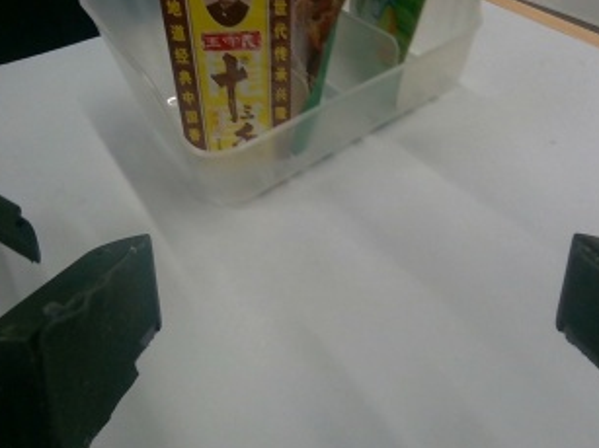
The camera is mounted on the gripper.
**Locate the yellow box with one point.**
(223, 67)

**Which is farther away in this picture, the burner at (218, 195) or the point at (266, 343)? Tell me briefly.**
I'd need a view that shows the burner, and this one doesn't.

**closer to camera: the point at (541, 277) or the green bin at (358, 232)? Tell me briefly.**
There isn't a green bin in this view.

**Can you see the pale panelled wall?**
No.

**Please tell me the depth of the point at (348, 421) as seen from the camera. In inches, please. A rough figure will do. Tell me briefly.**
Its depth is about 7 inches.

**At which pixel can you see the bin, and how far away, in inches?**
(367, 84), 10 inches

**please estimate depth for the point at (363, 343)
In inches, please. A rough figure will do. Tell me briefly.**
8 inches, roughly.

